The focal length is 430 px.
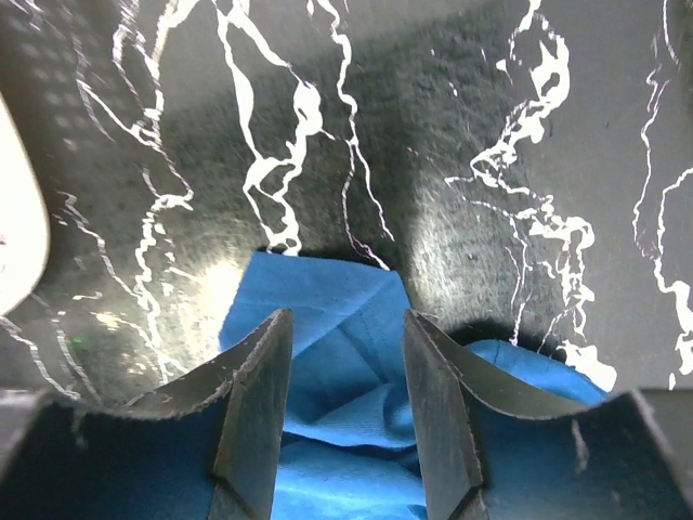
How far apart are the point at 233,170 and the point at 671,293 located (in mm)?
221

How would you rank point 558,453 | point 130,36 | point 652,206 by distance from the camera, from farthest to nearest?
1. point 652,206
2. point 130,36
3. point 558,453

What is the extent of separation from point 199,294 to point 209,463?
6.08 inches

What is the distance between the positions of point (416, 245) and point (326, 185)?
0.166ft

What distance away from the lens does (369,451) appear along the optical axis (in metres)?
0.20

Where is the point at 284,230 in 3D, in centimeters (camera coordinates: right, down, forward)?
(-3.1, -1.6, 19.9)

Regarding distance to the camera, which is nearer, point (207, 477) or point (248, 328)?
point (207, 477)

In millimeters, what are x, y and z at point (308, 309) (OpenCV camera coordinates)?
(-19, 20, 188)

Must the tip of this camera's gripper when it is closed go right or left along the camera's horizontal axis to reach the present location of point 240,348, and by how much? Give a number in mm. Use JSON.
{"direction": "left", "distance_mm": 26}

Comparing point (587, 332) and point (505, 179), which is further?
point (587, 332)

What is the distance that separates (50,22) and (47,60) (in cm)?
1.5

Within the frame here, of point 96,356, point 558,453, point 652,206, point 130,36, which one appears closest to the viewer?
point 558,453

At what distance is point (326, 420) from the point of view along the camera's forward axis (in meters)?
0.18

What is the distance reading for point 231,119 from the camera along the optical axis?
7.31 inches

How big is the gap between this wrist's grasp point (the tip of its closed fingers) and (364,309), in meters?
0.06

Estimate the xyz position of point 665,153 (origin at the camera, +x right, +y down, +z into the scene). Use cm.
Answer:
(14.3, -5.0, 19.0)

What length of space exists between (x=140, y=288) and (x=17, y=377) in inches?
3.41

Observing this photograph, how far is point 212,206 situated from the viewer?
0.643 feet

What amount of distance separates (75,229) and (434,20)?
7.38 inches

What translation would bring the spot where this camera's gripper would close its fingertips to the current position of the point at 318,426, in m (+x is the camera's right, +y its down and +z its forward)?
(-0.012, 0.050, 0.033)

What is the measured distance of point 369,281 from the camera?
0.19 meters

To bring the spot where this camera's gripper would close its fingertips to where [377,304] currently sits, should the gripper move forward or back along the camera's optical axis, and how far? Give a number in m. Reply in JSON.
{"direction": "forward", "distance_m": 0.057}

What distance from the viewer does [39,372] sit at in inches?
8.62

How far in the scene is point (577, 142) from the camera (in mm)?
189

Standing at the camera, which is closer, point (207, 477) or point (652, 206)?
point (207, 477)

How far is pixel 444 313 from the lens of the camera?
21.1 centimetres

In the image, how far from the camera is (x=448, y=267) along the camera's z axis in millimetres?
204
